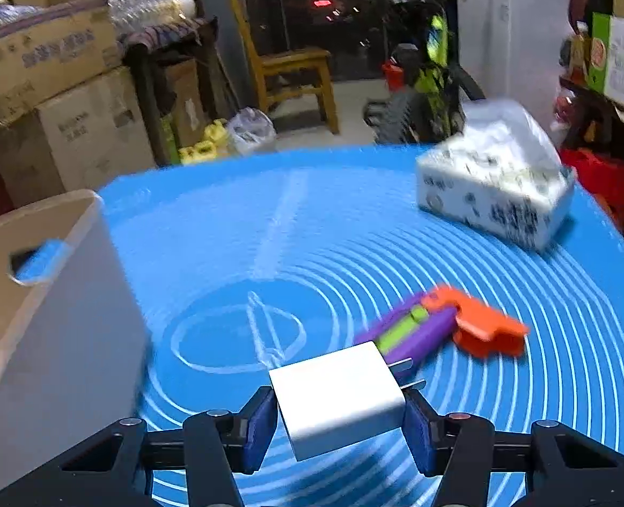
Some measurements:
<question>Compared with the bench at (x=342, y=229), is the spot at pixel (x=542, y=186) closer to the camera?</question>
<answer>yes</answer>
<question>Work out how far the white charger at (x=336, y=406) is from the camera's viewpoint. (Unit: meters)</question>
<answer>Its depth is about 0.119 m.</answer>
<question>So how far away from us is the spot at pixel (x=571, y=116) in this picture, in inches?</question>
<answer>Depth: 38.2 in.</answer>
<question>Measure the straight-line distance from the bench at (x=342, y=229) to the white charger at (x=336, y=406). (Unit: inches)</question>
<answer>The distance is about 10.3 in.</answer>
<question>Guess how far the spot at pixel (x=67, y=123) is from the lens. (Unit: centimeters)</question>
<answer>I'd say 81.1 cm.</answer>
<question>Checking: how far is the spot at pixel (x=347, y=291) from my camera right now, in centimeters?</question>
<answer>Somewhere near 29.7 cm.</answer>
